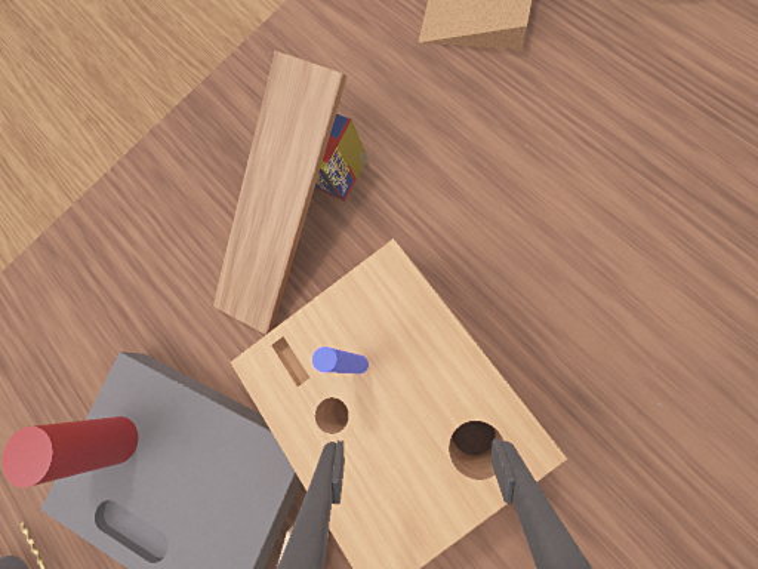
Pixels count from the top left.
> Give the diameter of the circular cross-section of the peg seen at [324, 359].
1 centimetre.
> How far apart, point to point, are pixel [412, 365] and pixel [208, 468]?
15 centimetres.
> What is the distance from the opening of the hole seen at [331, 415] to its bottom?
3 centimetres.
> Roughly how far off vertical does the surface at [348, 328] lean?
90 deg.
